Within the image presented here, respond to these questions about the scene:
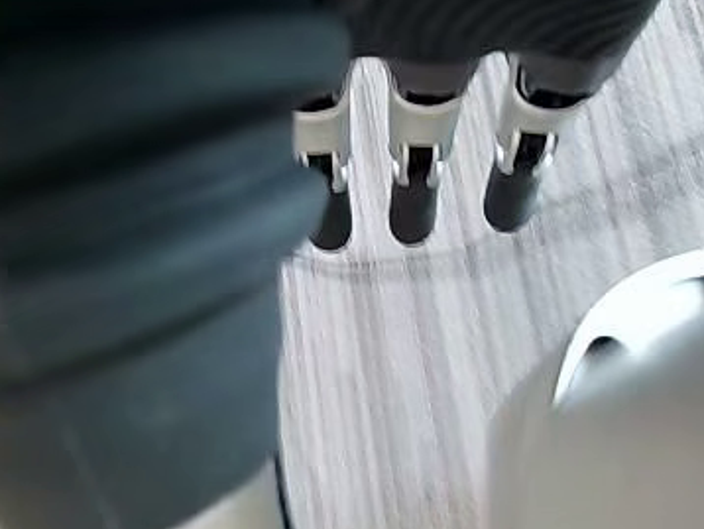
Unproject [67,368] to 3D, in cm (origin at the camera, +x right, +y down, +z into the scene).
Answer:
(-2.4, 0.9, 5.1)

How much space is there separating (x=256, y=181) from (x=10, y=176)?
0.068 feet

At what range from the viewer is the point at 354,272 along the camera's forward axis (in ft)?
2.110

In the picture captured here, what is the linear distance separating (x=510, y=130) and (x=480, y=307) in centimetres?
43.9

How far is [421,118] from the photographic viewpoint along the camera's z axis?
14.9 centimetres

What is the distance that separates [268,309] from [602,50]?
0.239ft

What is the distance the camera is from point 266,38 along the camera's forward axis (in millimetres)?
53

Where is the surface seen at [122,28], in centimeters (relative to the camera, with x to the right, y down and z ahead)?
(-1.7, -1.7, 4.5)

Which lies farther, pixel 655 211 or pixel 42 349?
pixel 655 211

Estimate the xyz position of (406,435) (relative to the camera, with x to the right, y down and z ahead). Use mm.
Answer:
(55, 170, 583)

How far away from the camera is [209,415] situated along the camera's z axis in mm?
60

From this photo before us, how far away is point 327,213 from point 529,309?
1.432 feet

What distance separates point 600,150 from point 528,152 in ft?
1.464

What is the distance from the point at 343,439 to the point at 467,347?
0.163 metres

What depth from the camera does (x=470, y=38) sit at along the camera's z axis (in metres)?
0.087

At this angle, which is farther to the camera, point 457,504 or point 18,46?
point 457,504

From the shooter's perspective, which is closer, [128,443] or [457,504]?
[128,443]

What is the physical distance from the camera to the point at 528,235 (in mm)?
567

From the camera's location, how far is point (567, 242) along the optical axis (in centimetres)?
55.1

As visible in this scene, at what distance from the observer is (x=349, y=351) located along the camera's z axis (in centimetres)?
62.8

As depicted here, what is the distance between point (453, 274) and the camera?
1.943 feet
